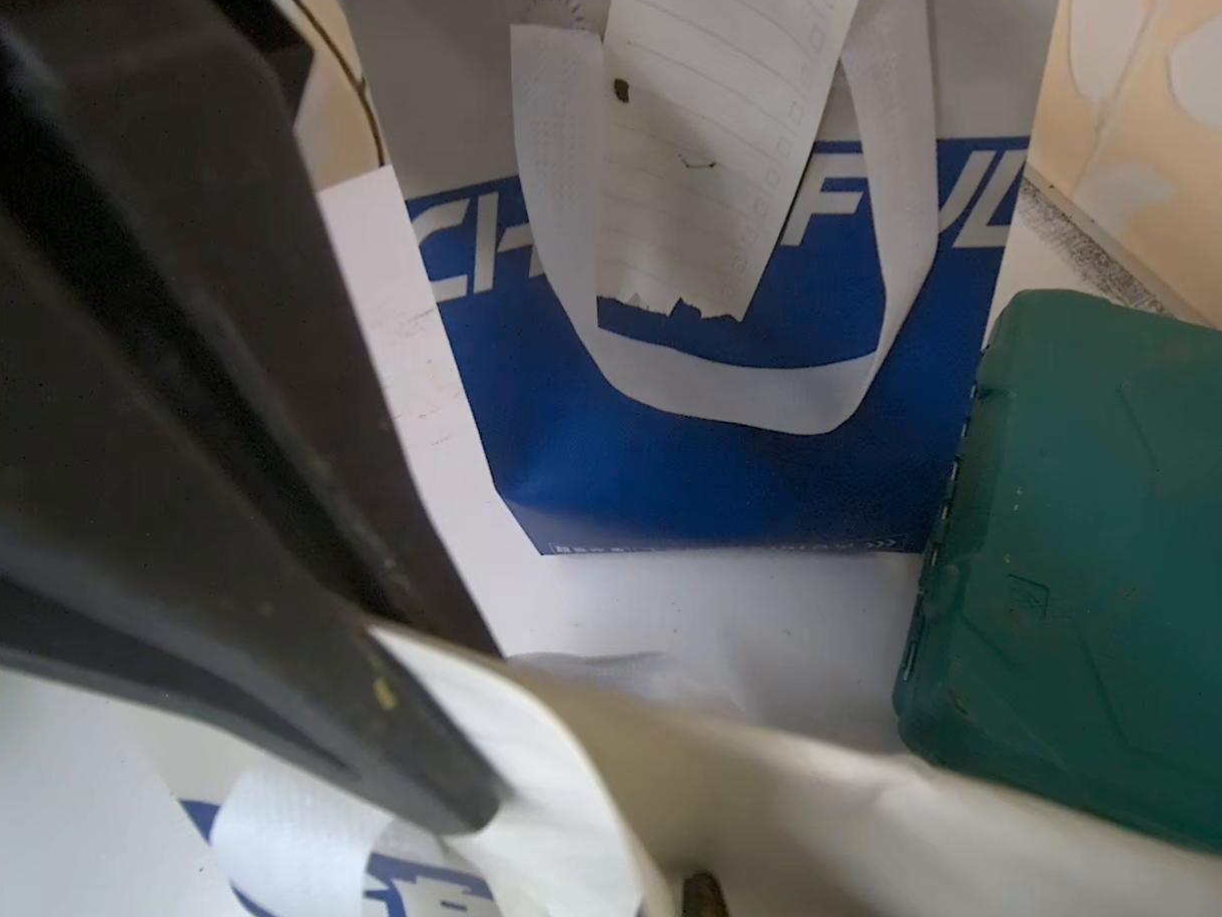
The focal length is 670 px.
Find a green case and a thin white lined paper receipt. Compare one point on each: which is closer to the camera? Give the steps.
Green case: at (1114, 674), depth ≈ 26.7 cm
Thin white lined paper receipt: at (726, 32), depth ≈ 18.5 cm
Comparison: 18.5 < 26.7
Closer: thin white lined paper receipt
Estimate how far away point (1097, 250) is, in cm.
43.2
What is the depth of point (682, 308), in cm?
24.2
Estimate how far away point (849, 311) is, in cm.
23.4
